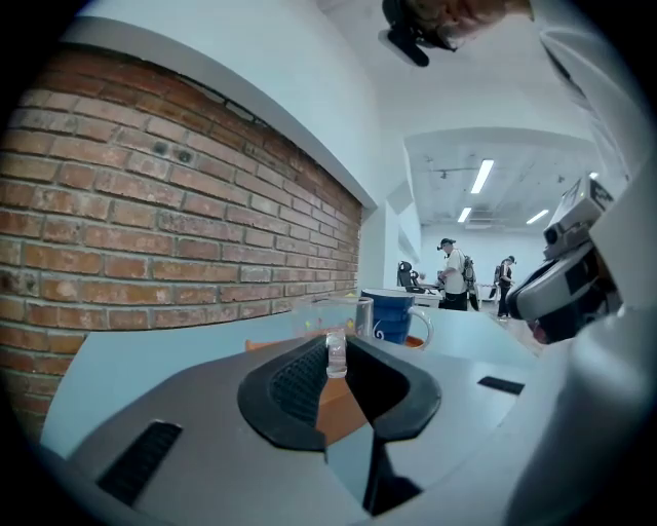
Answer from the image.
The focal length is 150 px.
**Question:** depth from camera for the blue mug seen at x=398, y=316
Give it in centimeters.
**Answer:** About 17.2 cm.

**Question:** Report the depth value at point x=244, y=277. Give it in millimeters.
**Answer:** About 442 mm.

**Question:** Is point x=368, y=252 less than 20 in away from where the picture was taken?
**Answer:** No.

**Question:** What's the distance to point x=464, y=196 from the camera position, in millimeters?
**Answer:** About 2950 mm.

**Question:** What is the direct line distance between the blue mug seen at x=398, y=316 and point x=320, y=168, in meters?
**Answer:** About 0.781 m.

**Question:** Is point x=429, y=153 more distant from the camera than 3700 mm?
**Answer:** No.

